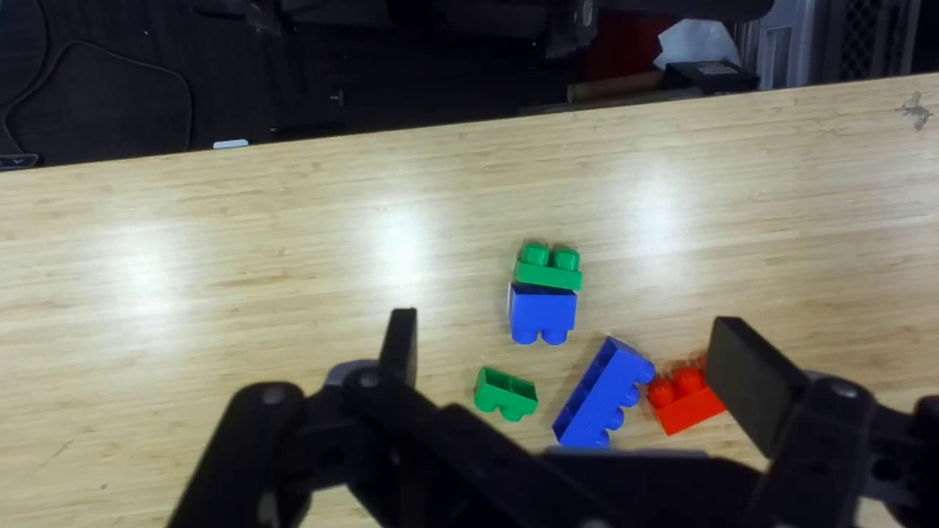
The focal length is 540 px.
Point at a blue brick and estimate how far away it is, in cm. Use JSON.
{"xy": [604, 391], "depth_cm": 57.6}
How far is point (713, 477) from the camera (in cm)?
9.1
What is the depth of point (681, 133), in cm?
53.7
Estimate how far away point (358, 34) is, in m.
1.254
